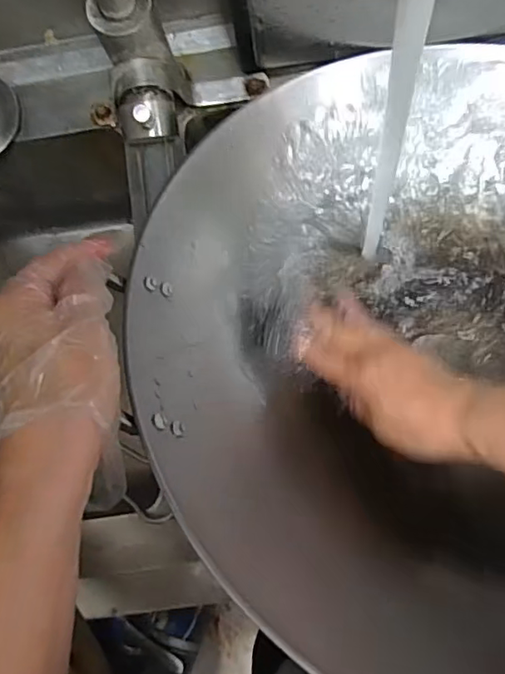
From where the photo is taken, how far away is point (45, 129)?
0.499 meters

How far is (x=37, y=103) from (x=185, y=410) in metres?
0.333

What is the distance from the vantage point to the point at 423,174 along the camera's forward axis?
0.482m

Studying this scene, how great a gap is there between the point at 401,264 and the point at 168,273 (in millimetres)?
213

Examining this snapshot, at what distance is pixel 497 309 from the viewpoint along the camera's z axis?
479mm

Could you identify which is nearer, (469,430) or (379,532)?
(469,430)

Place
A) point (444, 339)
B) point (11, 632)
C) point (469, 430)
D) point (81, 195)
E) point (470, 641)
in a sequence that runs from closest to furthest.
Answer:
point (11, 632), point (469, 430), point (470, 641), point (444, 339), point (81, 195)

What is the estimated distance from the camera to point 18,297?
25.2 centimetres

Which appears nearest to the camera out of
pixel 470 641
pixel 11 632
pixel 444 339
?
pixel 11 632

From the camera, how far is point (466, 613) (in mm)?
370

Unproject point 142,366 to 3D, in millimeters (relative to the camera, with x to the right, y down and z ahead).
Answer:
(-62, 16, 323)

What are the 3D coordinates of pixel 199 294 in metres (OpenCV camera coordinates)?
(-0.036, -0.030, 0.389)

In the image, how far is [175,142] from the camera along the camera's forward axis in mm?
473

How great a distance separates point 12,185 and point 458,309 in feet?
1.522

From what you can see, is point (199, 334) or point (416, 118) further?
point (416, 118)

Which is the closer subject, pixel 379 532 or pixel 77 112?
pixel 379 532

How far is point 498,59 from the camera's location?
1.468ft

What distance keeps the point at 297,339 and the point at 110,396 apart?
18.8cm

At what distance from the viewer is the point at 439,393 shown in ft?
1.134

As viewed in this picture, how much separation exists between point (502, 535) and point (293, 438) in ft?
0.501

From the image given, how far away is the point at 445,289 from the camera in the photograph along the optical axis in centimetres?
48.7

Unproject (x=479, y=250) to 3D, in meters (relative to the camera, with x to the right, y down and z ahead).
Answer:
(0.200, -0.077, 0.488)

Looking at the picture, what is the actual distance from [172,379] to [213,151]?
177 mm
